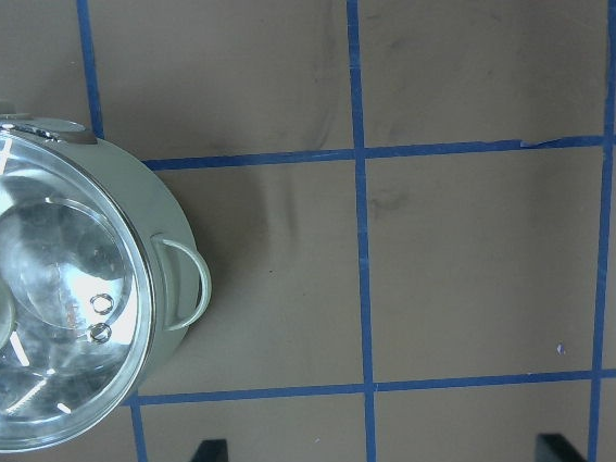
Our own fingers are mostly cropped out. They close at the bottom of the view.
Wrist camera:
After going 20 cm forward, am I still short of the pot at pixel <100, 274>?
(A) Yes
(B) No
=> A
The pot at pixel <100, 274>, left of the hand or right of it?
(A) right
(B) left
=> B
